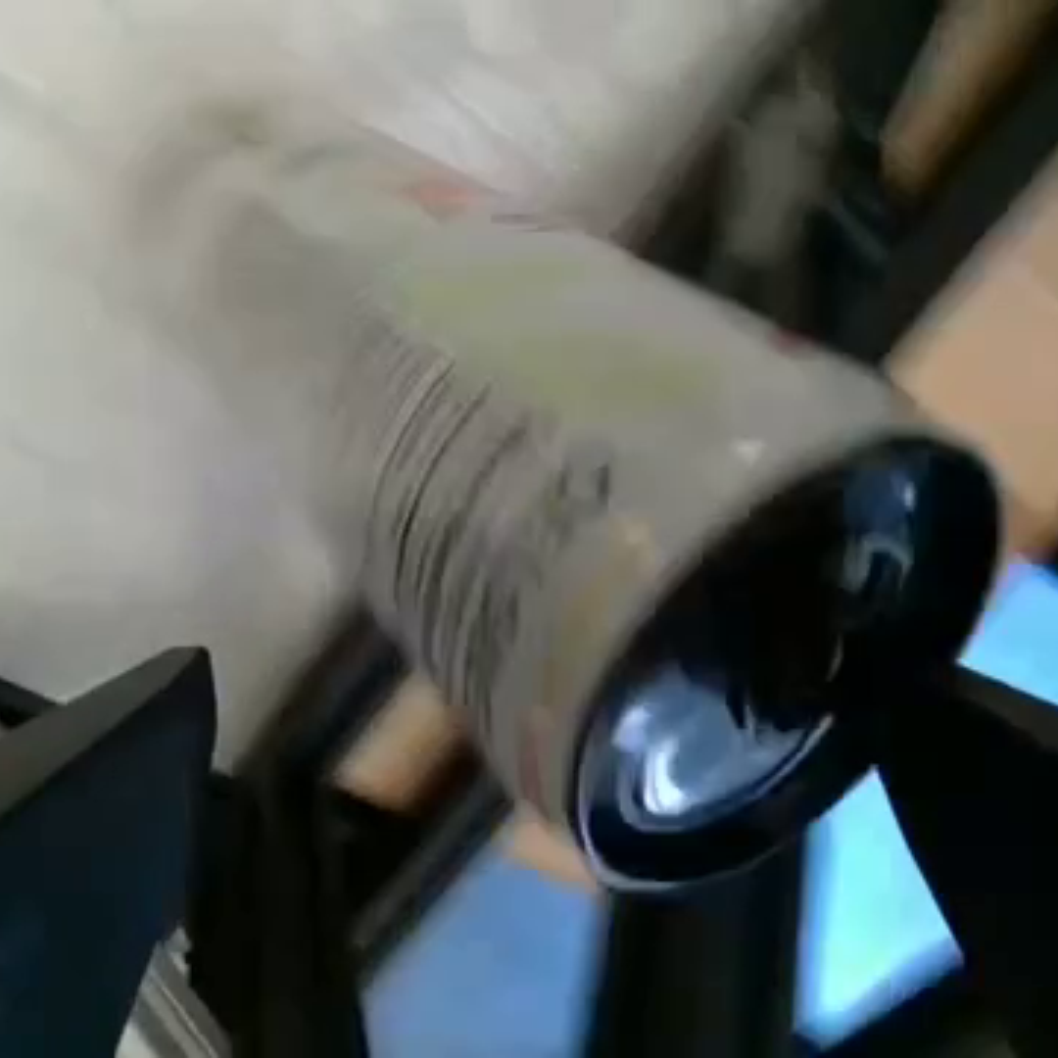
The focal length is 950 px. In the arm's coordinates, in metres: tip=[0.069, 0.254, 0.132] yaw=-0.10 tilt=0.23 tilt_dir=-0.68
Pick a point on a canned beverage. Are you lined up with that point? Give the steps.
Canned beverage: at (659, 524)
Going straight down, the gripper lands at: (556, 683)
Error right in the picture: about 0.004 m
Error up in the picture: about 0.029 m
Picture right, in the arm's axes = (cos(yaw), sin(yaw)) = (cos(-0.10), sin(-0.10)) = (0.995, -0.100)
Picture up, in the arm's axes = (-sin(yaw), cos(yaw)) = (0.100, 0.995)
Move = error right * picture right + error up * picture up = 0.004 * (0.995, -0.100) + 0.029 * (0.100, 0.995) = (0.007, 0.028) m
Target = tip + move = (0.069, 0.254) + (0.007, 0.028) = (0.076, 0.282) m
Length of the move = sqrt(0.007^2 + 0.028^2) = 0.029 m
Lined up (within 0.02 m)? 0.029 >= 0.02, so no
